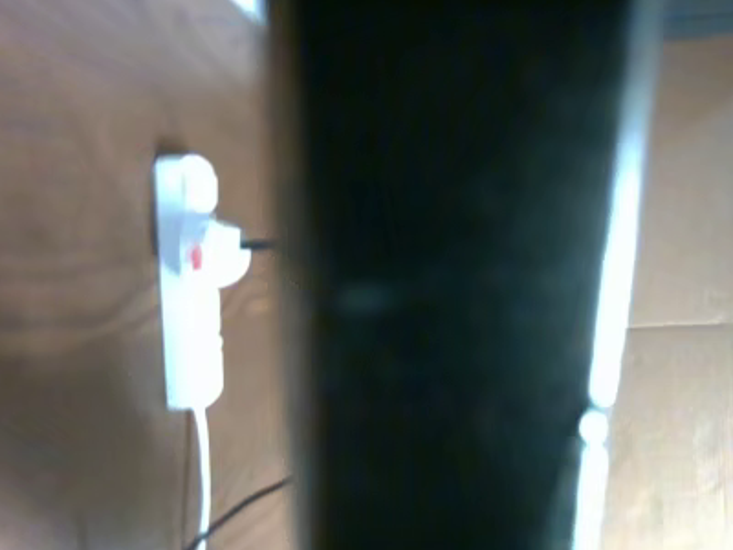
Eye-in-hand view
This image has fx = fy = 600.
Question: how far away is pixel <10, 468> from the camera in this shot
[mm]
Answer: 348

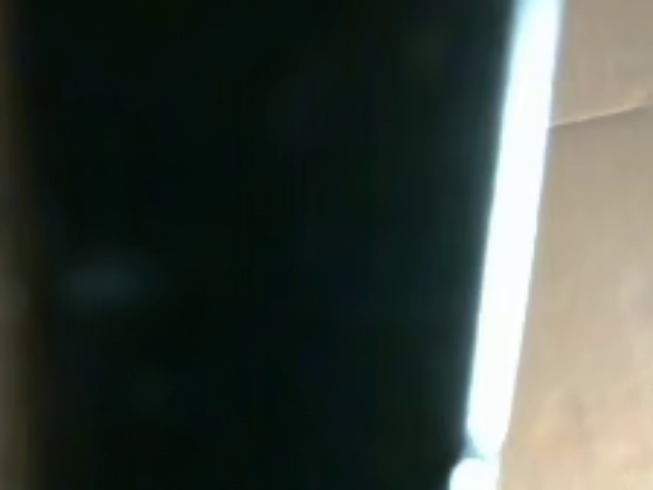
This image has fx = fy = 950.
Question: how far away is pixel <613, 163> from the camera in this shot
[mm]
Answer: 844

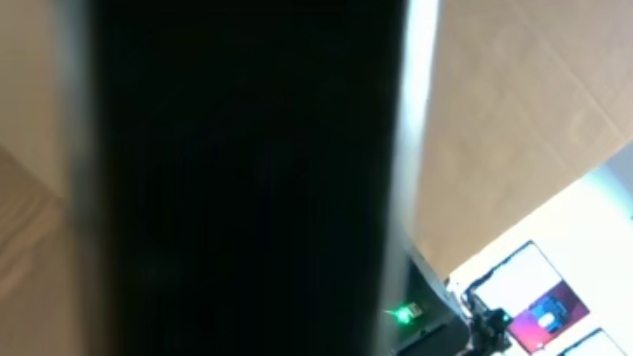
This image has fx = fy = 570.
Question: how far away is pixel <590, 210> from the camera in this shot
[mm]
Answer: 3533

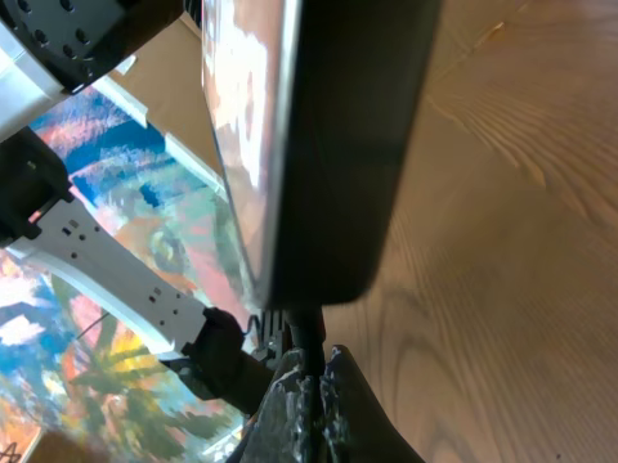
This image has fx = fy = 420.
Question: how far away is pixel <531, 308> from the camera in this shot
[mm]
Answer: 372

